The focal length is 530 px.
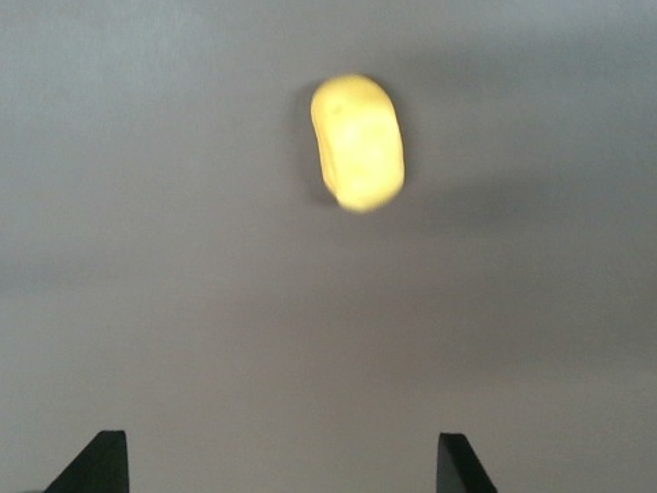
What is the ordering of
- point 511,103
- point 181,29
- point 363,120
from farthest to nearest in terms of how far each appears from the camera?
point 511,103
point 181,29
point 363,120

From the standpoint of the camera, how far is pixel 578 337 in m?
0.46

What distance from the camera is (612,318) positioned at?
1.484 ft

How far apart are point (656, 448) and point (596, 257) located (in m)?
0.22

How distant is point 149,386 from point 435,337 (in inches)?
10.06

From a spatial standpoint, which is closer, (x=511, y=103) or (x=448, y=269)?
(x=511, y=103)

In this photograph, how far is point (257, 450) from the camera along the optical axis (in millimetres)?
488

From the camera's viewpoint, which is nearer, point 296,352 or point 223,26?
point 223,26

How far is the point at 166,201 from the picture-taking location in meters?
0.40

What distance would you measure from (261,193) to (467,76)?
17.2 cm

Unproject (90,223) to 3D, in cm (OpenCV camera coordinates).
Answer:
(-18.7, -1.8, 40.8)

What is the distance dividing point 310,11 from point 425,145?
12.4 cm

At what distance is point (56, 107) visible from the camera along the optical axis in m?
0.38

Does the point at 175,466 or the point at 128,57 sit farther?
the point at 175,466

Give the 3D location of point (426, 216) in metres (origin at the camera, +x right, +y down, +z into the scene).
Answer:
(0.077, -0.023, 0.415)

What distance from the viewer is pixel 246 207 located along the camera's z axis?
1.337ft

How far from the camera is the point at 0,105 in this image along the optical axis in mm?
375

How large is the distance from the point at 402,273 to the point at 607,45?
21.9cm

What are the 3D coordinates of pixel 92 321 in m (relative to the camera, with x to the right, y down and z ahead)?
(-0.199, 0.063, 0.437)

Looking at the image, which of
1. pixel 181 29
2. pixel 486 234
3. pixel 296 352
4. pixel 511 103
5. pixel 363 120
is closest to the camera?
pixel 363 120

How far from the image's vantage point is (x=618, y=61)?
38.0cm

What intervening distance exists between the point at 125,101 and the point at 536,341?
0.39m

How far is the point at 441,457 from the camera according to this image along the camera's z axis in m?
0.15
